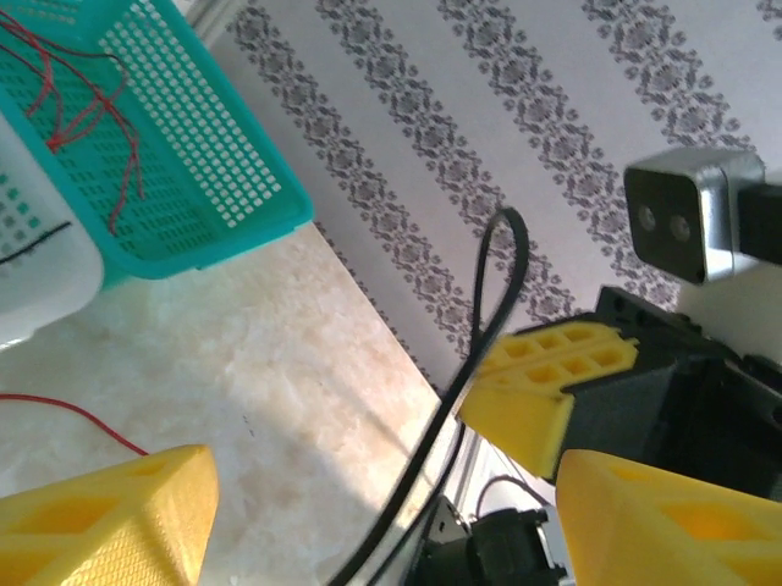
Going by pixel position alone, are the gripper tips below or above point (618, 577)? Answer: above
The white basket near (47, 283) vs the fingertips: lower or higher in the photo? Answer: higher
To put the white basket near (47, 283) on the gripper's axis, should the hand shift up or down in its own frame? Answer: down
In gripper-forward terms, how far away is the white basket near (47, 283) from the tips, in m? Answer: 0.186 metres
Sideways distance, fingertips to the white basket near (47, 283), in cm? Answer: 20.1 centimetres to the left
